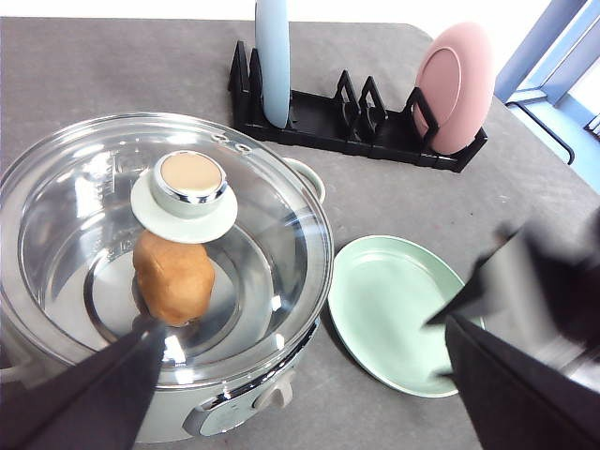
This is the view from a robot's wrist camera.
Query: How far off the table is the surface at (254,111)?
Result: ~4.0 cm.
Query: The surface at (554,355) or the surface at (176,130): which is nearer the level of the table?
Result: The surface at (176,130).
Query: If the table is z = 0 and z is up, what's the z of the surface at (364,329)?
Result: ~0.0 cm.
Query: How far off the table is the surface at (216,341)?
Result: ~3.1 cm.
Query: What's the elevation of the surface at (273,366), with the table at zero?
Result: ~13.0 cm.
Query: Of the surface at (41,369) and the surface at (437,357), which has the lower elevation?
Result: The surface at (437,357).
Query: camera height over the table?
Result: ~40.5 cm.
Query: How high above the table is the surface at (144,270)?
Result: ~8.7 cm.
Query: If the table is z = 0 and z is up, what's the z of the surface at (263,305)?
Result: ~4.1 cm.
